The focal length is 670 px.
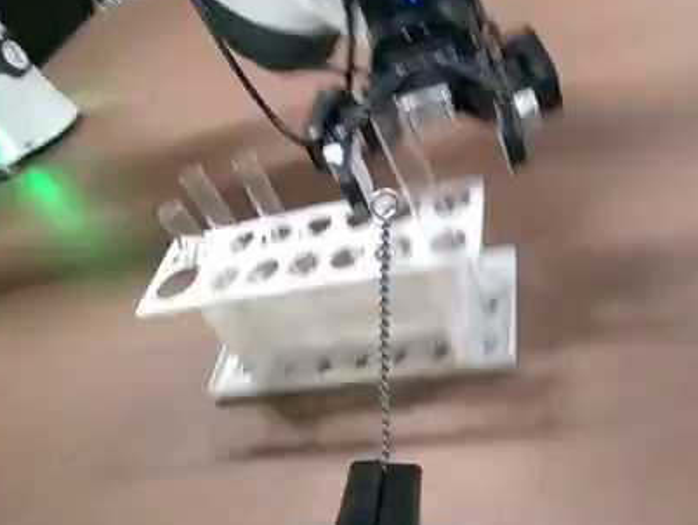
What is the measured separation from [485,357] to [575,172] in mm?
193

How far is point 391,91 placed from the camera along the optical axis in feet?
1.154

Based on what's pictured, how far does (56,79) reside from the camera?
124.7 cm

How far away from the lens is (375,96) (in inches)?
13.89

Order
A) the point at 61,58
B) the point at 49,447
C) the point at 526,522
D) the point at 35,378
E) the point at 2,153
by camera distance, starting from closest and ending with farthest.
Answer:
the point at 526,522
the point at 49,447
the point at 35,378
the point at 2,153
the point at 61,58

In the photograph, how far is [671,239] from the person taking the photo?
1.413 ft

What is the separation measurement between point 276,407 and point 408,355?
0.321 ft

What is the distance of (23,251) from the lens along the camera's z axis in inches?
30.92

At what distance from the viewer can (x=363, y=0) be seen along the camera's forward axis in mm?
368

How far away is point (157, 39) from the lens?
121.1cm

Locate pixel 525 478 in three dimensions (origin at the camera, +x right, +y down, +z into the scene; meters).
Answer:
(0.095, 0.116, 0.352)

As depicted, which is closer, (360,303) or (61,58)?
(360,303)

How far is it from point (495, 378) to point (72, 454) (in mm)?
312

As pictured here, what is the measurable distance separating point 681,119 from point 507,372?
0.275 metres

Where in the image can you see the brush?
(384,345)

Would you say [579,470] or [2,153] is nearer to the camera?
[579,470]

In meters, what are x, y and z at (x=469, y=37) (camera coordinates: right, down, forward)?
(0.064, -0.119, 0.351)

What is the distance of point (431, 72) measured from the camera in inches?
13.66
